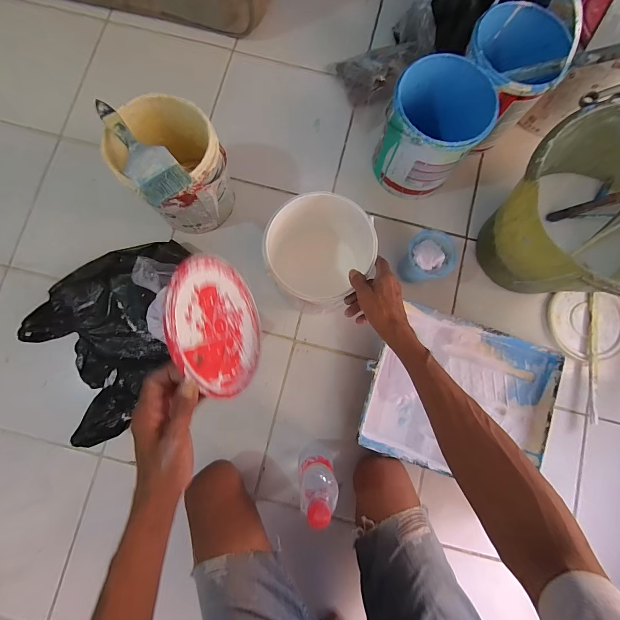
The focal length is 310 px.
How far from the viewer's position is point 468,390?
62.4 cm

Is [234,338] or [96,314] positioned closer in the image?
[234,338]

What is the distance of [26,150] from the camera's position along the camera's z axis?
0.78m

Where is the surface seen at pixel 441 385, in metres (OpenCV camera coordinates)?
(0.150, 0.087, 0.356)

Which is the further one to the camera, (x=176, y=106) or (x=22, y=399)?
(x=22, y=399)

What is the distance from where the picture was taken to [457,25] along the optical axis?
2.152 ft

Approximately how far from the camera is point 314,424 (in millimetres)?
636

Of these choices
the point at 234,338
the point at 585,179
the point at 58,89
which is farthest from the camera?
the point at 58,89

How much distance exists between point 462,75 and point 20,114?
3.366ft

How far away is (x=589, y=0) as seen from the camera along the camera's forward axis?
1.898 ft

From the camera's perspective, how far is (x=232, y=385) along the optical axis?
395 millimetres

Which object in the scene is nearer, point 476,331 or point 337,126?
point 476,331

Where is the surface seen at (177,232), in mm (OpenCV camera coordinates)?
(-295, -171, 693)

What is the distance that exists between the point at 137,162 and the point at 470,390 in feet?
2.35

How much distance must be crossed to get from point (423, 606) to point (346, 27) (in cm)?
117.5

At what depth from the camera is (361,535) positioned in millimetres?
510

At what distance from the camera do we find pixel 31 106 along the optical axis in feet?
2.57

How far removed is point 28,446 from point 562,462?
3.681 ft

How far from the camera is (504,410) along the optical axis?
0.62 m

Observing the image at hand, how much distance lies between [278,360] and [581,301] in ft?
2.21

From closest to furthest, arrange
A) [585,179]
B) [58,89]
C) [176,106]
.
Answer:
[176,106] < [585,179] < [58,89]

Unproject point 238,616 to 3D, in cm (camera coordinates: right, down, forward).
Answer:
(-10.0, 42.5, 43.1)

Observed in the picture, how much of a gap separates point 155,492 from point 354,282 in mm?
351
